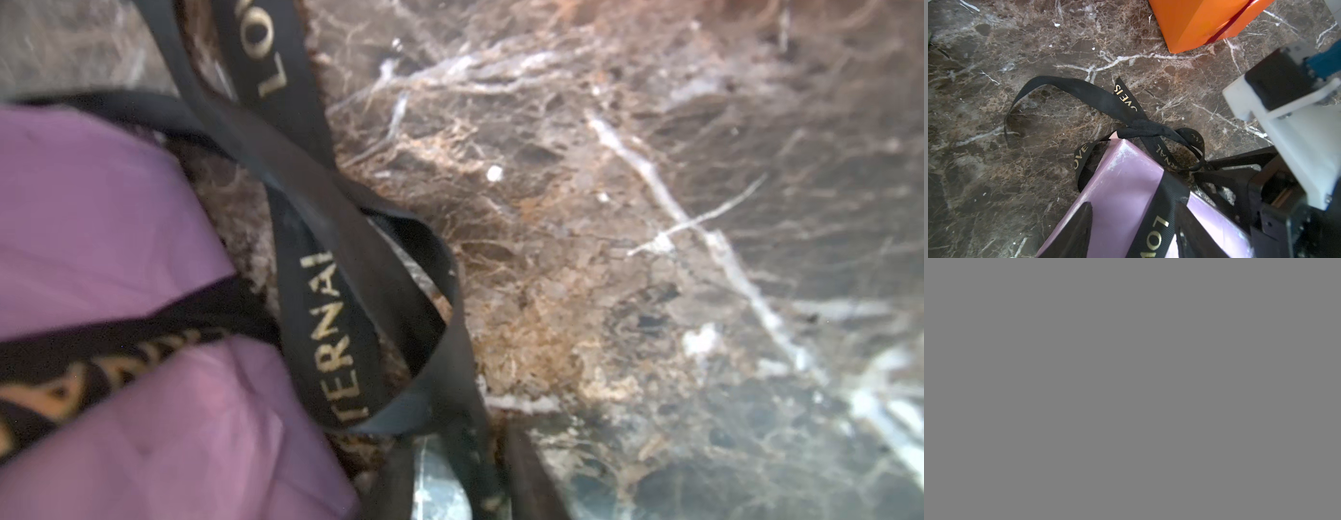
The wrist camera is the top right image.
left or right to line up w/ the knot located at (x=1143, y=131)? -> Right
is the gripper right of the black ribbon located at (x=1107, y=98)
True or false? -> True
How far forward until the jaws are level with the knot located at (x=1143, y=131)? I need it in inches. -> Approximately 3.9 inches
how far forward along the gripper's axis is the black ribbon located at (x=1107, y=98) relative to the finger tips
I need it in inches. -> Approximately 4.7 inches
